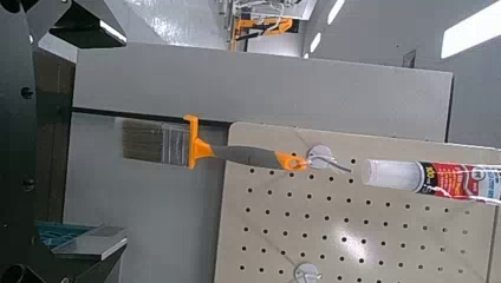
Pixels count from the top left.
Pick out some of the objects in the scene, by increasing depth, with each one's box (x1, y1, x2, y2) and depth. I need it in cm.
- caulk tube: [362, 159, 501, 205], 26.9 cm
- orange grey paintbrush: [117, 114, 308, 171], 30.8 cm
- beige pegboard: [215, 123, 497, 283], 37.4 cm

